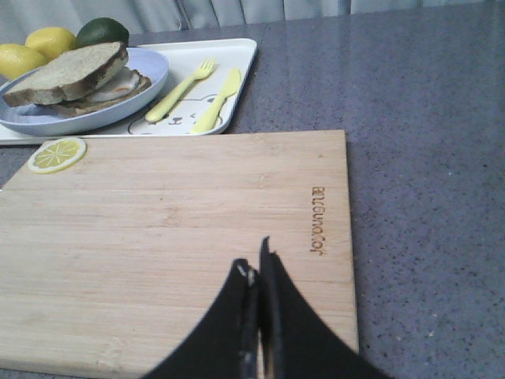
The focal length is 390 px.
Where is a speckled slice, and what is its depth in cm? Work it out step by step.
Position in the image: (66, 73)
Opposite edges: (24, 105), (124, 44)
Span in the image = √((124 - 24)² + (105 - 44)²) = 117 px
True span ≈ 14.3 cm
Distance from the camera = focal length · true span / span in the image = 390 · 14.3 / 117 = 47.7 cm
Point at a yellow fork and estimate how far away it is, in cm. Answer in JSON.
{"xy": [179, 90], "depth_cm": 49.6}
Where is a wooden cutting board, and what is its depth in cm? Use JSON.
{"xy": [174, 214], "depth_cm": 31.6}
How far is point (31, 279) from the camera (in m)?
0.285
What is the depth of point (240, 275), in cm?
9.9
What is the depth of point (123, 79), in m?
0.473
